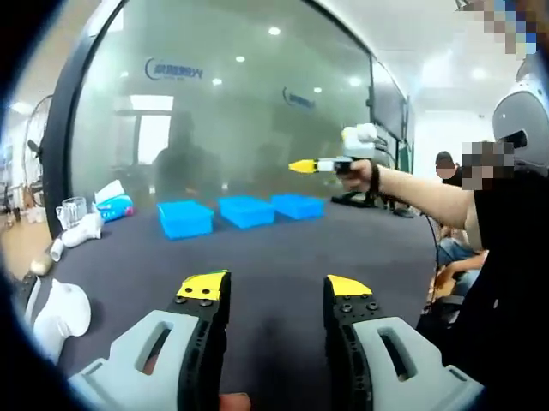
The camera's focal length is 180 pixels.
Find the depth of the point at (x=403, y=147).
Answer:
Approx. 110.1 cm.
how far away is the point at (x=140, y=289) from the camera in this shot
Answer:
Approx. 16.9 cm.
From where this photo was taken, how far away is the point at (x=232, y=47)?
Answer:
Approx. 56.7 cm.
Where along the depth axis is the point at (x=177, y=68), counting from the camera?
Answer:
Approx. 46.8 cm.
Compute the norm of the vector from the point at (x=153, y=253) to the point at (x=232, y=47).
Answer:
Approx. 82.7 cm.
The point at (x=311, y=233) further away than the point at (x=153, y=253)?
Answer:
Yes.
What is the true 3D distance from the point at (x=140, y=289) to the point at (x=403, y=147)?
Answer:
Approx. 155.0 cm.
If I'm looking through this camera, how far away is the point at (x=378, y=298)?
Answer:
Approx. 19.7 cm.
